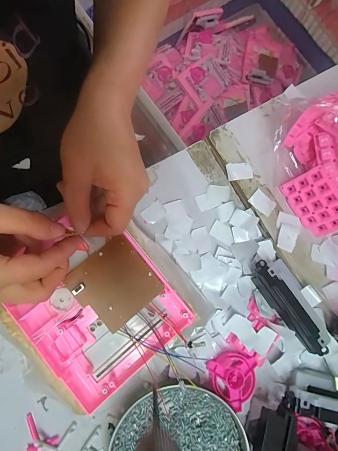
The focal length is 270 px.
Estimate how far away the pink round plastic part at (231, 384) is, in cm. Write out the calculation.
Edge pixels: (234, 350), (235, 412)
Physical size ≈ 6.6 cm
Apparent size = sqrt((235 - 234)^2 + (412 - 350)^2) = 62 px
Distance = focal length * physical size / apparent size = 270 * 6.6 / 62 = 28.7 cm
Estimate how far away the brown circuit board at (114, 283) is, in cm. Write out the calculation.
Edge pixels: (80, 304), (139, 253)
Physical size ≈ 7.9 cm
Apparent size = sqrt((139 - 80)^2 + (304 - 253)^2) = 78 px
Distance = focal length * physical size / apparent size = 270 * 7.9 / 78 = 27.3 cm
